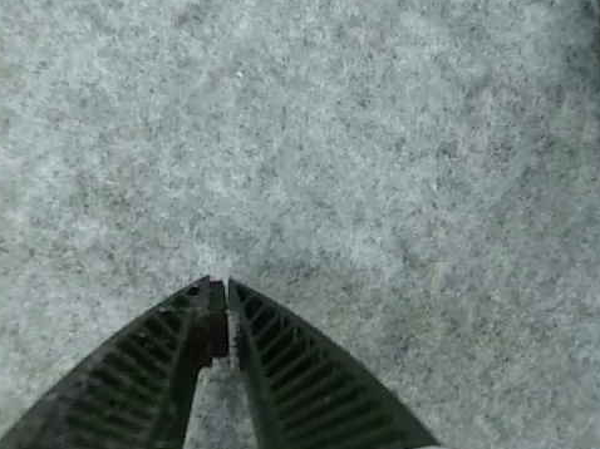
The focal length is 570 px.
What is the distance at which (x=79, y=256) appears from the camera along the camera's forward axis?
0.13 m

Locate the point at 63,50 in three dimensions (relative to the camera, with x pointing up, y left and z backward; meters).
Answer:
(0.040, 0.055, -0.129)

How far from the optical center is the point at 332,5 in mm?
142

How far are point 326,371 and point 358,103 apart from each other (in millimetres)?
71

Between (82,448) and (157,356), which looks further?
(157,356)

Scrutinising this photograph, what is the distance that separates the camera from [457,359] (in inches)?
5.82

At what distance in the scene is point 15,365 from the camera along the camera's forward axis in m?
0.13

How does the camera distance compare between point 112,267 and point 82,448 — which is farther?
point 112,267

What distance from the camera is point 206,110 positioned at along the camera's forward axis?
0.14 m

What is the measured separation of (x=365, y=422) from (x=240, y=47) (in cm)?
9.1

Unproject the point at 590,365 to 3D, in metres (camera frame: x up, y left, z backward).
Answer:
(-0.037, -0.076, -0.156)

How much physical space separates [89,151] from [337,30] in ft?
0.22

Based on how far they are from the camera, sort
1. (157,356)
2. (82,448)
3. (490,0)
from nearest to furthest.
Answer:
(82,448) < (157,356) < (490,0)

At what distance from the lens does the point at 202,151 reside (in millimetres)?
135

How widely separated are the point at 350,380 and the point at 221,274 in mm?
50

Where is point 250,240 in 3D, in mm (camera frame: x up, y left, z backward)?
(-4, 12, -137)

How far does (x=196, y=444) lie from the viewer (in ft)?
0.44

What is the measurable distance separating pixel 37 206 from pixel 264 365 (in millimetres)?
66

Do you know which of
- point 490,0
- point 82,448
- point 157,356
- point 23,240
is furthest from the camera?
point 490,0

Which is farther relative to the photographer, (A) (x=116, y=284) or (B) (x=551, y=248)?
(B) (x=551, y=248)

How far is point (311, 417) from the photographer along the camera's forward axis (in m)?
0.09

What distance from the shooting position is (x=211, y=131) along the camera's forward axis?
136 millimetres

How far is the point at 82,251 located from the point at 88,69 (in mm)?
42
